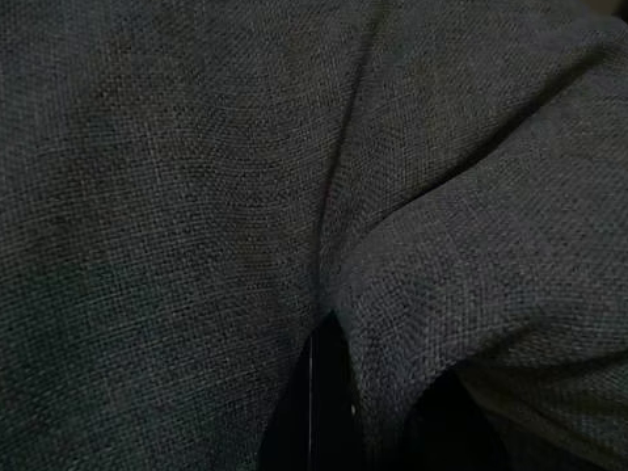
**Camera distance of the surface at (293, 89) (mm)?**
111 mm or so.

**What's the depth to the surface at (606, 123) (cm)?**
Depth: 9.5 cm.

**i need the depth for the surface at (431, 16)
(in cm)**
Looks like 11.4 cm.

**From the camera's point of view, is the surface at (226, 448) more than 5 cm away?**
Yes

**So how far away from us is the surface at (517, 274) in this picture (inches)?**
Depth: 2.7 in.

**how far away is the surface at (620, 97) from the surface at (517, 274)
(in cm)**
Around 5.4 cm, point to point.

